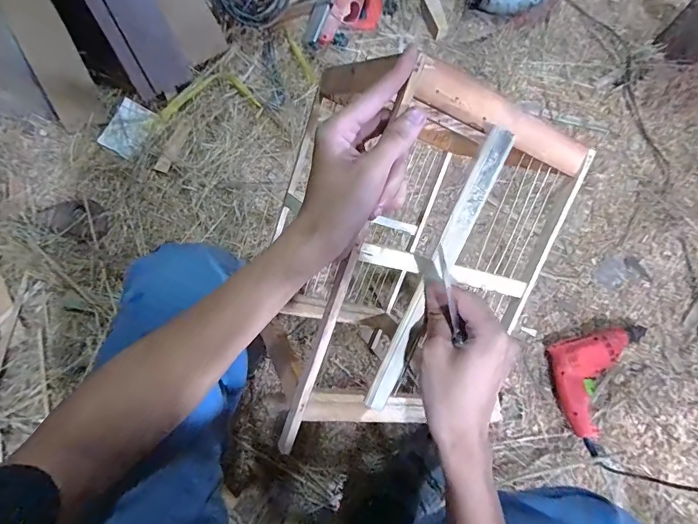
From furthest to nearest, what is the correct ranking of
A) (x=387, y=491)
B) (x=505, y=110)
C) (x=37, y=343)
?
(x=37, y=343) > (x=387, y=491) > (x=505, y=110)

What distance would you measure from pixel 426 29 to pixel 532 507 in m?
1.095

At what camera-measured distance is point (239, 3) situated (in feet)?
3.103

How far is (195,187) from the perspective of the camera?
3.042 feet

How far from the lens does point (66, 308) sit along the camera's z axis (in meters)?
0.839

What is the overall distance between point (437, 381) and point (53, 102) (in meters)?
1.108

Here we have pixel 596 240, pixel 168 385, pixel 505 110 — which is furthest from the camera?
pixel 596 240

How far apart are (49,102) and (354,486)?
3.596 ft

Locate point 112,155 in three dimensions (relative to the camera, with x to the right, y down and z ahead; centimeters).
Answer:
(-56.9, -25.6, 96.1)

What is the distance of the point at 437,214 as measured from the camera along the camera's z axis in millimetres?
928

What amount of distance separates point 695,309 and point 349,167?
98.0cm

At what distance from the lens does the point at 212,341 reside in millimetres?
287

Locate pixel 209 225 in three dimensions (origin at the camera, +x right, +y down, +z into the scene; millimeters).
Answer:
(-319, -83, 912)

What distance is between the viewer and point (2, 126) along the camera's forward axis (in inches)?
38.20

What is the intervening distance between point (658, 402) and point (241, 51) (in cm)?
123.2

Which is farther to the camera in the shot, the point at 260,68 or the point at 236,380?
the point at 260,68

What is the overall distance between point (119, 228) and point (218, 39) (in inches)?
21.20

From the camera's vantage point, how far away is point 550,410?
800 mm

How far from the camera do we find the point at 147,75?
946mm

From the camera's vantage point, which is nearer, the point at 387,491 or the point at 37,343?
the point at 387,491

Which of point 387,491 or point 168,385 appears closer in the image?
point 168,385

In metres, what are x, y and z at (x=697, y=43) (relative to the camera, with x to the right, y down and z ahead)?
(0.795, -0.498, 0.911)

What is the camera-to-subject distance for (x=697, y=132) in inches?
37.12
